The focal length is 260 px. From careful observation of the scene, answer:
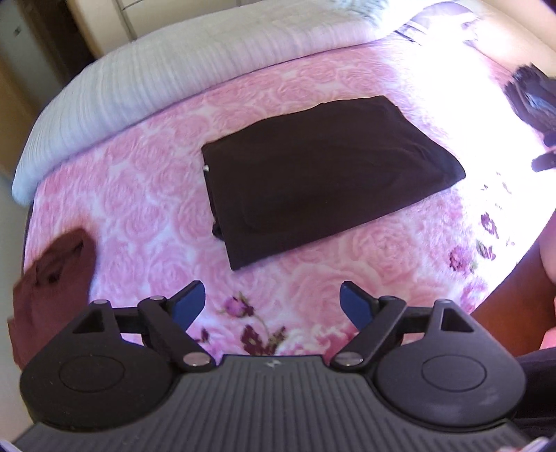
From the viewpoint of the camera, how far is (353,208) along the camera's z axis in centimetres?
41.6

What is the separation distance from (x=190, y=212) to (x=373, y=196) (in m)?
0.328

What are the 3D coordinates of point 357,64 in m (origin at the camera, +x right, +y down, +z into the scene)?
(0.246, -0.490, 0.662)

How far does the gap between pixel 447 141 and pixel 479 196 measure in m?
0.159

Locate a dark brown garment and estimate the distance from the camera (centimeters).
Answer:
(320, 173), 45.8 centimeters

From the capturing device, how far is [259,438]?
0.036 m

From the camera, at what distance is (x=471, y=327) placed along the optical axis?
0.065 m

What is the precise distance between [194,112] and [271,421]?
0.709 metres

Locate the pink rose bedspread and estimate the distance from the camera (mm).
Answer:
[146, 194], 504 mm

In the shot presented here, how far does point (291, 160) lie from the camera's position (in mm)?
482

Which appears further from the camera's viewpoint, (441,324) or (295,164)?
(295,164)

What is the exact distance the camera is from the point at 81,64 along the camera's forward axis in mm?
2020

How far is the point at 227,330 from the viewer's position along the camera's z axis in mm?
347

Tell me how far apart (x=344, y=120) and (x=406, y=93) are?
0.256 m

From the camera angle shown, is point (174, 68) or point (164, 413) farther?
point (174, 68)

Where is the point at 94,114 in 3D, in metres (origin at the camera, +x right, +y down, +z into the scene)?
(-0.528, -0.316, 0.565)

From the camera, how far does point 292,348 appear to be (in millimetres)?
326

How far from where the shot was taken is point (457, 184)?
426 millimetres

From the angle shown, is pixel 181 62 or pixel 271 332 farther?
pixel 181 62

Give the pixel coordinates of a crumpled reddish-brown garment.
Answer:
(52, 284)
